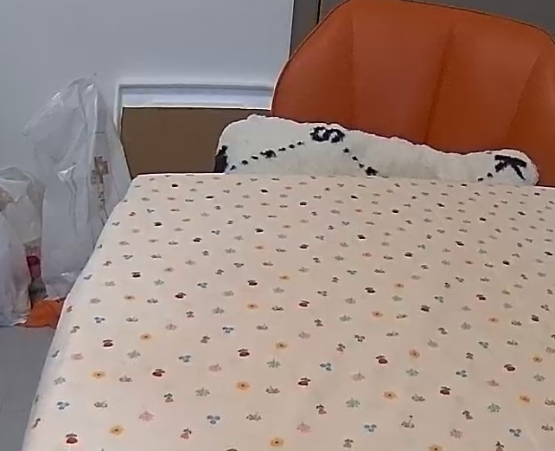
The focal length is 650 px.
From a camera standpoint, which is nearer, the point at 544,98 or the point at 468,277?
the point at 468,277

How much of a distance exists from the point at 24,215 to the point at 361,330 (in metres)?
1.436

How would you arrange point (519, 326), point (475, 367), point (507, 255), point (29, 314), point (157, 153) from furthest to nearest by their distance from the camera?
point (157, 153), point (29, 314), point (507, 255), point (519, 326), point (475, 367)

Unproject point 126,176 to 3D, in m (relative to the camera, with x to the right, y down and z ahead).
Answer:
(-0.418, -0.142, 1.760)

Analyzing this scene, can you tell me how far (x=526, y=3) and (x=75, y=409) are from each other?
6.142ft

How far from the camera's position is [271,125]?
0.975 m

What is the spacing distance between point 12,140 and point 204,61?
0.629 metres

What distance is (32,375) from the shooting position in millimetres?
1454

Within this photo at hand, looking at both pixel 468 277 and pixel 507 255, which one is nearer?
pixel 468 277

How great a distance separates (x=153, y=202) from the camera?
0.602m

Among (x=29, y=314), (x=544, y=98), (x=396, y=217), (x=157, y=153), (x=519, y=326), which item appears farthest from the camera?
(x=157, y=153)

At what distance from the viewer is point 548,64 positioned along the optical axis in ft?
2.994

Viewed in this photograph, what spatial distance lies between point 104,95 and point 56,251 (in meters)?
0.476

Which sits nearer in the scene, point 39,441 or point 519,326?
point 39,441

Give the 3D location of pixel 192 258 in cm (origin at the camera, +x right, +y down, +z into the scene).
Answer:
(-6.8, 2.6, 51.3)

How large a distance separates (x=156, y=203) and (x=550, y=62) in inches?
25.95

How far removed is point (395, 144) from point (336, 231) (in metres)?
0.426

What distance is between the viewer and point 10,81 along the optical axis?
1.769 m

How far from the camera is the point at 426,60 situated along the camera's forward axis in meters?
1.006

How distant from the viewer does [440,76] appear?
1008 millimetres

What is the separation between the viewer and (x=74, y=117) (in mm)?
1606

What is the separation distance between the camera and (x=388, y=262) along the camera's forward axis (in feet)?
1.723

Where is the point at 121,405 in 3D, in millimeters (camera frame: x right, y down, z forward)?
(-91, 101, 353)
